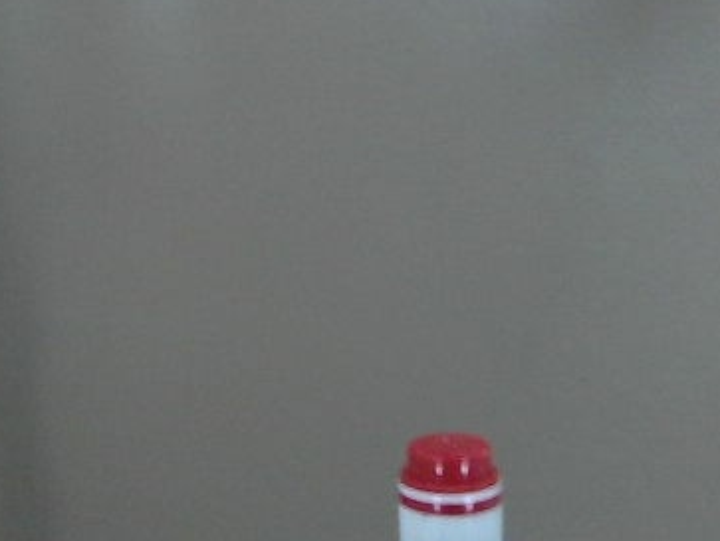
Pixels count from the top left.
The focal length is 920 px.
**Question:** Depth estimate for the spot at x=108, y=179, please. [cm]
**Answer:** roughly 36.3 cm

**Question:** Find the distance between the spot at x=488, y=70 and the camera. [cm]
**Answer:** roughly 39.1 cm

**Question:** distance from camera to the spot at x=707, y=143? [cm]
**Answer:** roughly 39.7 cm

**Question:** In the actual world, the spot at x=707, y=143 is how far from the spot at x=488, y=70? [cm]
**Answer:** roughly 10.1 cm

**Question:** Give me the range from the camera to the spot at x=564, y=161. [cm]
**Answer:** roughly 38.8 cm

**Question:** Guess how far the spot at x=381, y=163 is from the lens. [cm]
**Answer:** roughly 37.9 cm

